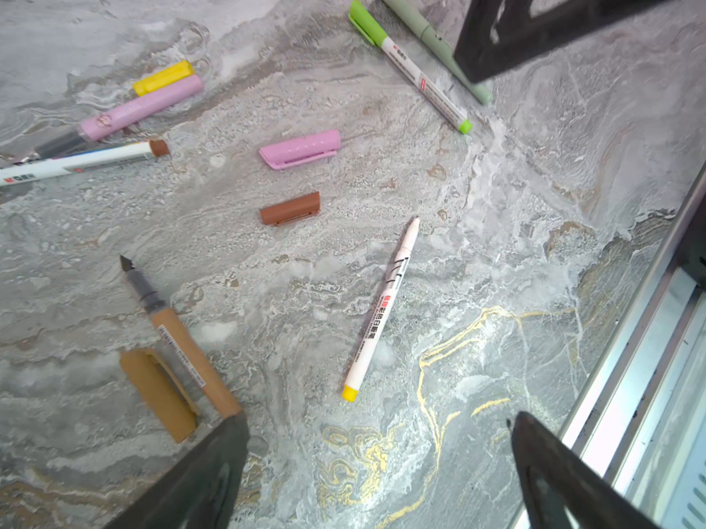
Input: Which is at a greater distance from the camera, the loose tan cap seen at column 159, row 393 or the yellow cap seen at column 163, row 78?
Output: the yellow cap
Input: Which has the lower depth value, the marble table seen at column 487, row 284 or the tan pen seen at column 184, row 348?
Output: the tan pen
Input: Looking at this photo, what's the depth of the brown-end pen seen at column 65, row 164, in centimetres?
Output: 19.0 cm
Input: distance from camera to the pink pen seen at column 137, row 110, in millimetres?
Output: 206 mm
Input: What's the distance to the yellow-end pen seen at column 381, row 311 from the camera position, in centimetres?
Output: 20.3 cm
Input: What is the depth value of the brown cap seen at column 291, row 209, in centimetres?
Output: 20.7 cm
